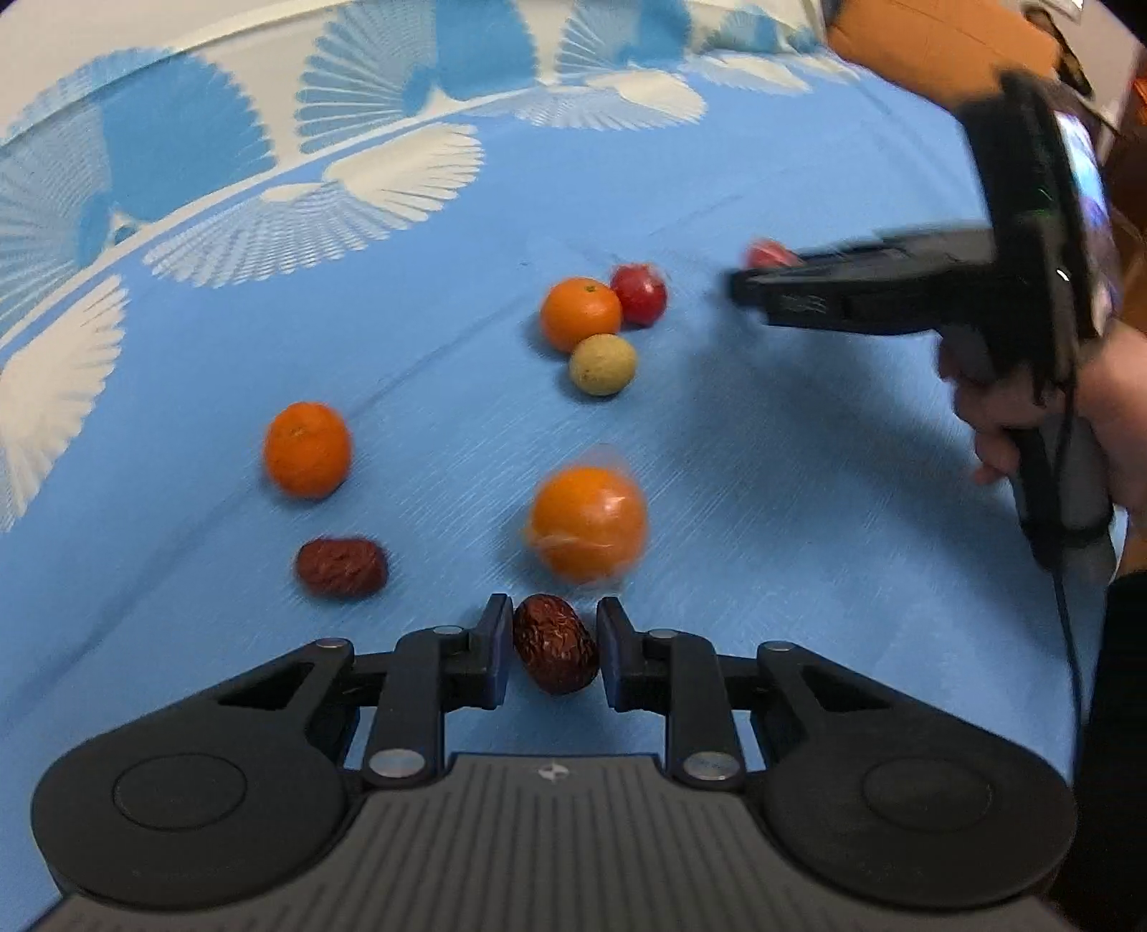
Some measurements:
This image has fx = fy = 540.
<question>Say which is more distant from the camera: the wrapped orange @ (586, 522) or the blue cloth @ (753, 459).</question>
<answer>the blue cloth</answer>
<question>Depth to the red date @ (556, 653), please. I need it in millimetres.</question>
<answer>129 mm</answer>
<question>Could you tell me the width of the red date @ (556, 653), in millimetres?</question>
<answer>19 mm</answer>
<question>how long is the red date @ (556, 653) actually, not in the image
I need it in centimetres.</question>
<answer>2.8 cm</answer>
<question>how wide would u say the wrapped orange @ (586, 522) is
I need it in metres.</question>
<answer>0.036 m</answer>
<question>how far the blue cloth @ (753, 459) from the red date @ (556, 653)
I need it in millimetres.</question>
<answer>114 mm</answer>
